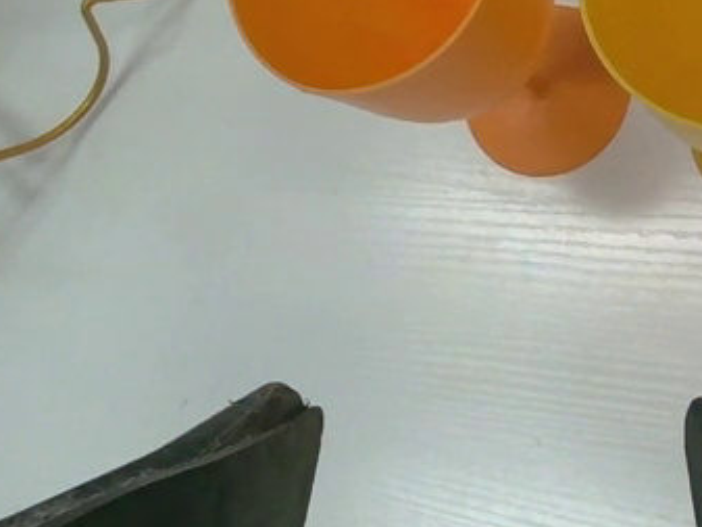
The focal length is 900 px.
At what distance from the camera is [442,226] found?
405 mm

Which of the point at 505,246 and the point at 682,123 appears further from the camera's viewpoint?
the point at 505,246

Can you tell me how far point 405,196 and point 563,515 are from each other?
0.520 feet

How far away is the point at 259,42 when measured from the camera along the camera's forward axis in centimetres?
25.8

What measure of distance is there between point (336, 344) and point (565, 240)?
12.0 cm

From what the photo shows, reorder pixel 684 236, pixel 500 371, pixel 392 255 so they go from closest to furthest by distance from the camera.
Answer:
pixel 684 236, pixel 500 371, pixel 392 255

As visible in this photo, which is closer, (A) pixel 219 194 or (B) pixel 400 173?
(B) pixel 400 173

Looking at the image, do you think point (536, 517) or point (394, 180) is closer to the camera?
point (536, 517)

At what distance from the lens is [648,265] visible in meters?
0.358

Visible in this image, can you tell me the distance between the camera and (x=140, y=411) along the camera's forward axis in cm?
48.0

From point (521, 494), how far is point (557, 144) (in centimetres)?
15.2

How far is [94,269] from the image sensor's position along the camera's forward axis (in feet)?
1.640

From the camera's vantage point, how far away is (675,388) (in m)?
0.350

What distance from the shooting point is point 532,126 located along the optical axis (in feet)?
1.255

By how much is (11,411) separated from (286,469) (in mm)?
425

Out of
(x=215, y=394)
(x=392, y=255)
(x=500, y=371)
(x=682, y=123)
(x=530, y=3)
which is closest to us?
(x=682, y=123)

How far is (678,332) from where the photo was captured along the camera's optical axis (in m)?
0.351

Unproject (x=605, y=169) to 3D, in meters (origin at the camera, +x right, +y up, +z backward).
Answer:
(0.108, 0.040, -0.370)

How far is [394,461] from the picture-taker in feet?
1.344

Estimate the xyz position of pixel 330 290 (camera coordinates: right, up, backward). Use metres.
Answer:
(-0.008, -0.013, -0.431)

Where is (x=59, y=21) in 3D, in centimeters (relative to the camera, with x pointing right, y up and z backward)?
(-15.3, 13.0, -52.2)

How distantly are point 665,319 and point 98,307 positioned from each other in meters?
0.294

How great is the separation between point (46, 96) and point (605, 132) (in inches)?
12.22
